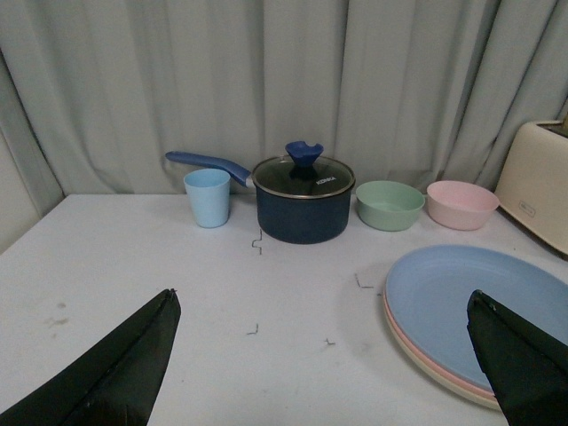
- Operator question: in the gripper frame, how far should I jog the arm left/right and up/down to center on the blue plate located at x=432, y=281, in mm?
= 191 right; 241 down
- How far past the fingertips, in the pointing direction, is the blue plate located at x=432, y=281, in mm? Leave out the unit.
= 289
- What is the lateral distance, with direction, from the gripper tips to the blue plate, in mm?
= 191 right
